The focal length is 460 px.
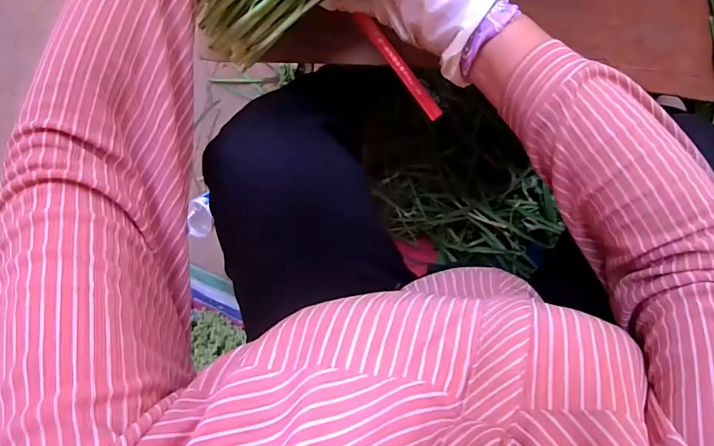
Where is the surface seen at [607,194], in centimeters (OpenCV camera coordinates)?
(13.9, -1.3, 22.5)

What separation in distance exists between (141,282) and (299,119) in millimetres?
172

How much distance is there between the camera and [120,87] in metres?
0.215

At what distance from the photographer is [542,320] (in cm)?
22.6

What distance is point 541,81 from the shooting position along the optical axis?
0.229 meters

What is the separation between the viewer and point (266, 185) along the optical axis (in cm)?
33.0

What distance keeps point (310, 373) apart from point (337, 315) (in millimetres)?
46

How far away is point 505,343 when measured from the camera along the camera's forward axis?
0.708 feet

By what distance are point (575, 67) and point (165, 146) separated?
239 millimetres

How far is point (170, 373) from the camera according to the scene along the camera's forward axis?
0.677ft

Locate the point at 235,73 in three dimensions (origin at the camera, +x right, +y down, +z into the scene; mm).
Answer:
(-227, -272, 786)

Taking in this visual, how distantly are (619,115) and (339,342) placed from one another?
19.2 cm

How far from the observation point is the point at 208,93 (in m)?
0.804

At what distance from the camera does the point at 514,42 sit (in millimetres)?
233

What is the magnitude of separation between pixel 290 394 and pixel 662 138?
0.233m

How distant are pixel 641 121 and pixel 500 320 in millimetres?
136

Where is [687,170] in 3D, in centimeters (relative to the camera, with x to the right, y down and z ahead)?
(17.9, -2.3, 19.8)

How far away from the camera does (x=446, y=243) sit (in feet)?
2.177
